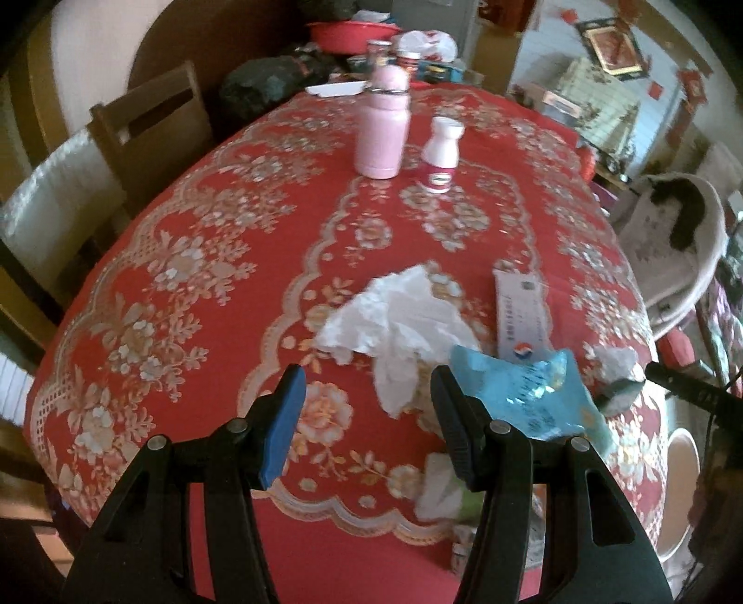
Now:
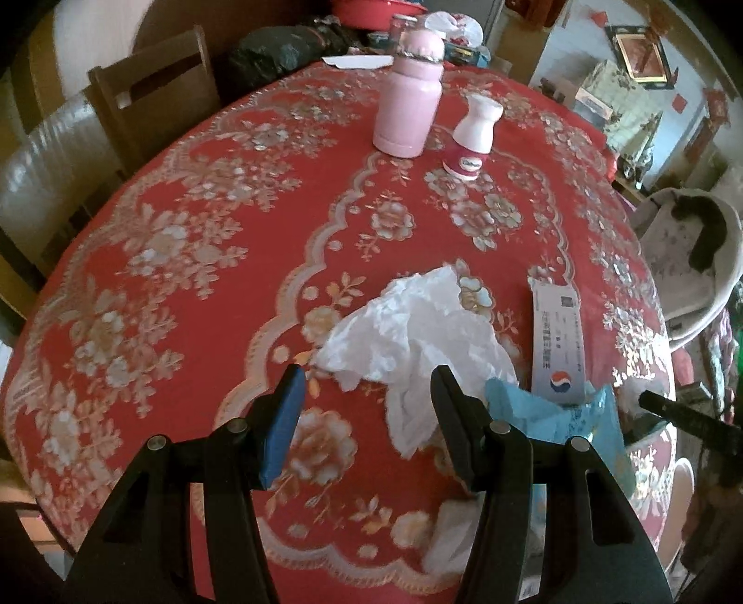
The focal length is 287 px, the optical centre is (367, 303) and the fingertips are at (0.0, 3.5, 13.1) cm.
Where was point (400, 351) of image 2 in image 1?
[381, 330]
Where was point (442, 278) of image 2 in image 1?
[414, 275]
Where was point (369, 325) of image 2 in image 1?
[356, 313]
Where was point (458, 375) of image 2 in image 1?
[430, 348]
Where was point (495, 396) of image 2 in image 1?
[457, 357]
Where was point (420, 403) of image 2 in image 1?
[401, 372]
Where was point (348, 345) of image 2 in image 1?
[341, 330]
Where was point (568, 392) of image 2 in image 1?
[530, 358]
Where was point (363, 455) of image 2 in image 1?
[358, 417]
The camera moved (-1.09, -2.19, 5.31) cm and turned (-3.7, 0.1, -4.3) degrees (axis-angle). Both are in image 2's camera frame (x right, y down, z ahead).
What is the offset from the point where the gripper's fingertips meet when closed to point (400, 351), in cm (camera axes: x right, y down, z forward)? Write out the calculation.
Match in image 1: (381, 330)
Lens distortion: small
Without the rotation = (381, 330) rotated by (3.7, -0.1, 4.3) degrees = (379, 312)
Disparity in y = 312 - 351 = -39 px
Pixels from centre = 312 - 303 = 9 px
Depth = (focal length · move down - pixels from centre · move ahead) / disparity = (287 · (-2.19) - 9 · 5.31) / (-39) = (-628.53 - 47.79) / (-39) = -676.32 / (-39) = 17.3 cm
Right of the camera = (x - centre x) · depth / focal length = (400 - 367) · 17.3 / 287 = 2.0 cm
Down from the camera = (y - centre y) · depth / focal length = (351 - 303) · 17.3 / 287 = 2.9 cm
From the fingertips = (right, down, depth) - fingertips = (2.0, 2.9, 17.3) - (0.0, 3.5, 13.1) = (2.0, -0.6, 4.2) cm
Between the fingers? no
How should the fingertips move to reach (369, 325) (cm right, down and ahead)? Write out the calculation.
Match in image 1: (356, 313)
Lens distortion: small
Without the rotation = (356, 313) rotated by (3.7, -0.1, 4.3) degrees = (355, 294)
Disparity in y = 294 - 325 = -31 px
Pixels from centre = 294 - 303 = -9 px
Depth = (focal length · move down - pixels from centre · move ahead) / disparity = (287 · (-2.19) - (-9) · 5.31) / (-31) = (-628.53 - (-47.79)) / (-31) = -580.74 / (-31) = 18.7 cm
Right of the camera = (x - centre x) · depth / focal length = (369 - 367) · 18.7 / 287 = 0.1 cm
Down from the camera = (y - centre y) · depth / focal length = (325 - 303) · 18.7 / 287 = 1.4 cm
From the fingertips = (right, down, depth) - fingertips = (0.1, 1.4, 18.7) - (0.0, 3.5, 13.1) = (0.1, -2.1, 5.6) cm
Between the fingers? no
